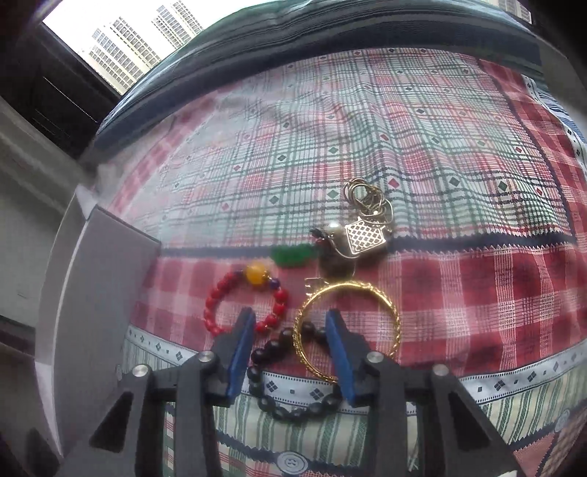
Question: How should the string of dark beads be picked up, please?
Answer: Grip it gently and lift it slowly, so that the string isn't strained and doesn't snag on the other pieces.

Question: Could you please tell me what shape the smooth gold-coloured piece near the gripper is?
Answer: It is a round, open ring.

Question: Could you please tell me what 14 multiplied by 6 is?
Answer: It is 84.

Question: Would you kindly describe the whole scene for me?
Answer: Several pieces of jewellery, including beaded strands and gold-coloured items, lie close together on a plaid fabric in red, green, white and dark tones. Dark gripper fingers reach in from the bottom of the view, and a plain grey shape stands at the left.

Question: Estimate how far from the lens the gold lattice pendant at 367,235 is.
Answer: The gold lattice pendant at 367,235 sits about 5.7 inches away.

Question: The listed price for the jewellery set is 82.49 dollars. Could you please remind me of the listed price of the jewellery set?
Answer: The listed price is 82.49 dollars.

